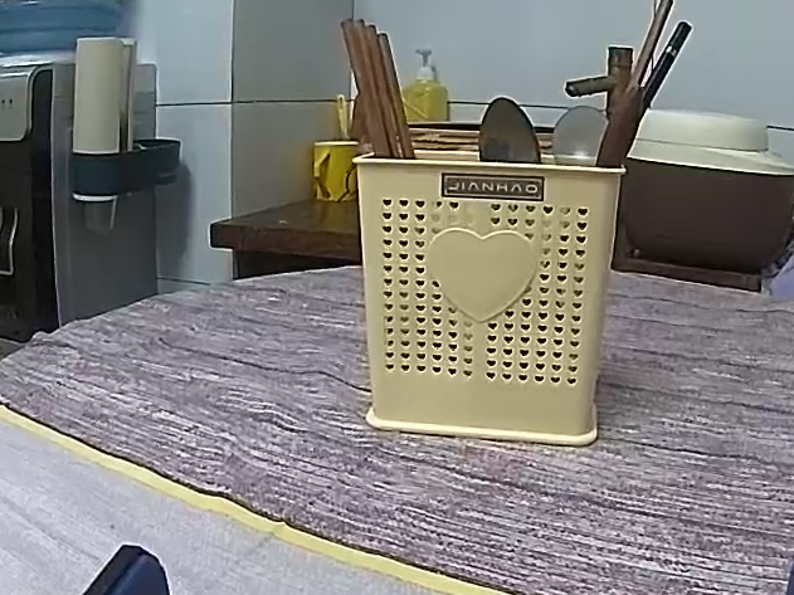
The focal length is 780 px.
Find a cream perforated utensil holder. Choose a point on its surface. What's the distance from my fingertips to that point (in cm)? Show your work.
Where the fingertips would meet: pixel (484, 543), depth ≈ 12.9 cm
Cream perforated utensil holder: pixel (486, 263), depth ≈ 40.5 cm
Forward = object depth - fingertip depth = 40.5 - 12.9 = 27.6 cm
Right of the fingertips ≈ 0.3 cm
Down from the fingertips ≈ -7.1 cm
Straight-line distance = √(forward² + right² + down²) = √(27.6² + 0.3² + (-7.1)²) = 28.5 cm
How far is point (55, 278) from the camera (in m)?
1.018
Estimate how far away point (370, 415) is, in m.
0.451
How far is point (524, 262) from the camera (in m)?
0.402
